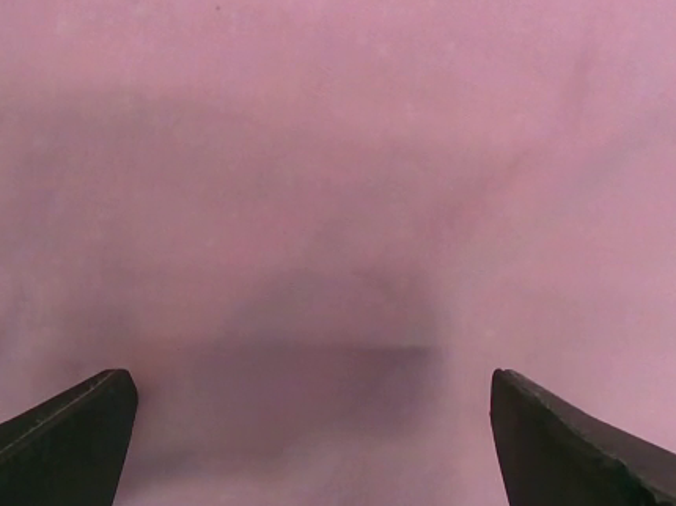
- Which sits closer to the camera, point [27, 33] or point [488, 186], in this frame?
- Point [27, 33] is nearer the lens.
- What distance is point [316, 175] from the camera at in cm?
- Somewhere near 15.8 cm.
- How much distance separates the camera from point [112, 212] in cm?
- The depth is 14.9 cm.
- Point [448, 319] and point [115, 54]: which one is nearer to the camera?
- That would be point [115, 54].
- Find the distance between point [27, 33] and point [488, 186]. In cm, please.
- That's roughly 11.9 cm.
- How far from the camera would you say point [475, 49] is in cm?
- Its depth is about 16.1 cm.
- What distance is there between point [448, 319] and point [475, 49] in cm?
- Around 7.3 cm, point to point.
